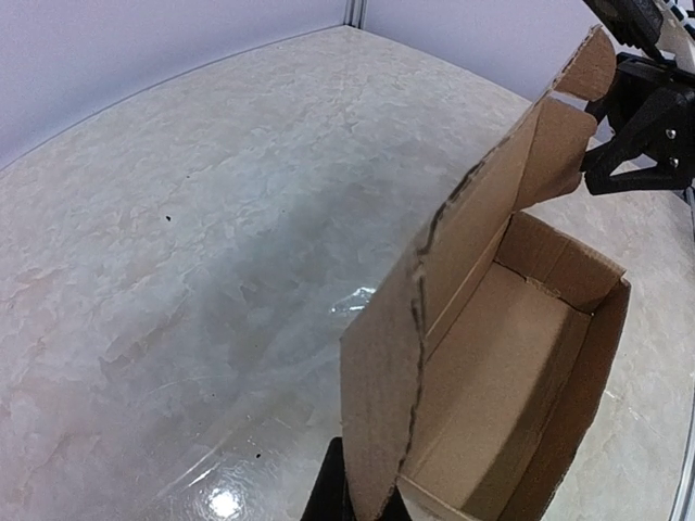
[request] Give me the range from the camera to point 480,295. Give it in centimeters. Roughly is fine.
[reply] Approximately 26 centimeters
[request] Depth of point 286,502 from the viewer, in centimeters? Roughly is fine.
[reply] Approximately 17 centimeters
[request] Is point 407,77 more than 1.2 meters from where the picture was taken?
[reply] No
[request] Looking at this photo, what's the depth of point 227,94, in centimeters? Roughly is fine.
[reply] Approximately 43 centimeters
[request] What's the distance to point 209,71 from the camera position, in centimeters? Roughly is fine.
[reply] Approximately 47 centimeters
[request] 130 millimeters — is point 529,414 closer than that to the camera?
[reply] No
